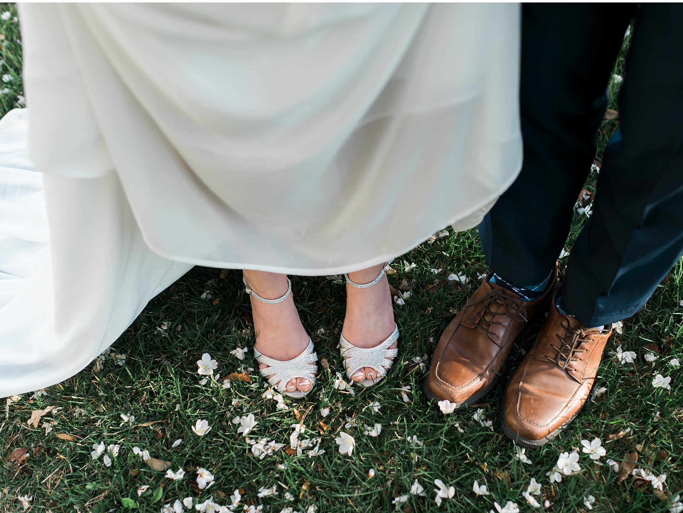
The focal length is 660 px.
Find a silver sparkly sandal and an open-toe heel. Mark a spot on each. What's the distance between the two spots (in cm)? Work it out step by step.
Silver sparkly sandal: pixel (372, 353), depth ≈ 90.7 cm
Open-toe heel: pixel (291, 366), depth ≈ 90.3 cm
Difference in the image plane ≈ 11.4 cm
Depth difference = 90.7 − 90.3 = 0.4 cm
Distance = √(difference in the image plane² + depth difference²) = √(11.4² + 0.4²) = 11.4 cm
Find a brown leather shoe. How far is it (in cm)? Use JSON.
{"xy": [553, 380], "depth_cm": 85.4}
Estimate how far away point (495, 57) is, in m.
0.597
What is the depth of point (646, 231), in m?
0.671
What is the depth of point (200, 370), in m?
0.907
